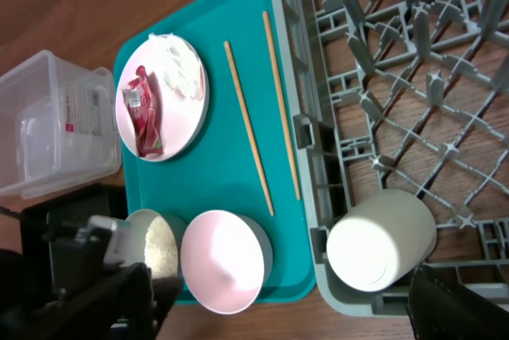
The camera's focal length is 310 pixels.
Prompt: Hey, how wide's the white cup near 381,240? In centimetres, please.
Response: 6.0 centimetres

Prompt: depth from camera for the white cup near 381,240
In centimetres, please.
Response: 21.1 centimetres

